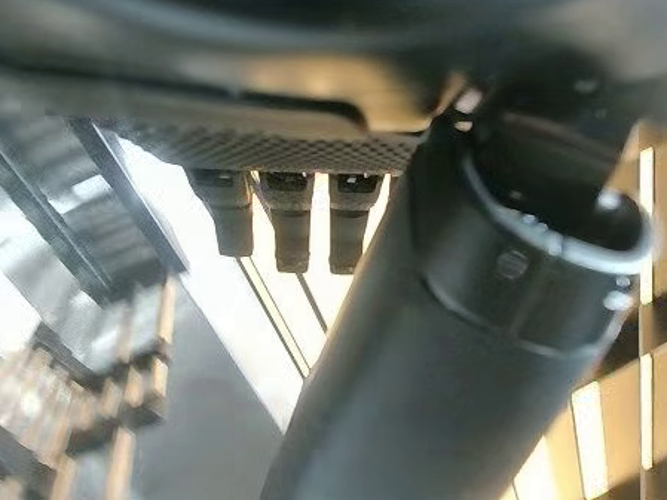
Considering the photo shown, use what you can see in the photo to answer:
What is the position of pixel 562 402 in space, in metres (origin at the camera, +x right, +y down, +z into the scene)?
(0.031, 0.021, 0.058)

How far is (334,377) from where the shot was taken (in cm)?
6.4

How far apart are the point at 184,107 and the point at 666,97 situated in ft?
0.177

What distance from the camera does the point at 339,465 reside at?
66 millimetres

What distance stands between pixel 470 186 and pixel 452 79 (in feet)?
0.037

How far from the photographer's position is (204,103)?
0.180 feet

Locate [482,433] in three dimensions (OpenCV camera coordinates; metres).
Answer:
(0.020, 0.025, 0.059)

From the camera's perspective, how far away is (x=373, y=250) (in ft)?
0.204

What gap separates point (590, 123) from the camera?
0.165ft

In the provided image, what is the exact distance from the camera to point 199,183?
0.408 ft

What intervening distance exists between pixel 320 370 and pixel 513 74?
47 millimetres

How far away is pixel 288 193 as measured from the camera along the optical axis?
14.1 cm

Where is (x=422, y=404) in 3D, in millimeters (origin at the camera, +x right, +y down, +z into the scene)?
(12, 21, 59)

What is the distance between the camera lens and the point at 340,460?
6.6 cm

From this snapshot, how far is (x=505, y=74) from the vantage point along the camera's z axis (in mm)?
49

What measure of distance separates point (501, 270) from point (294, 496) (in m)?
0.052

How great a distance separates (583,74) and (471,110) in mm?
12

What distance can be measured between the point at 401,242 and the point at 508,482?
42mm
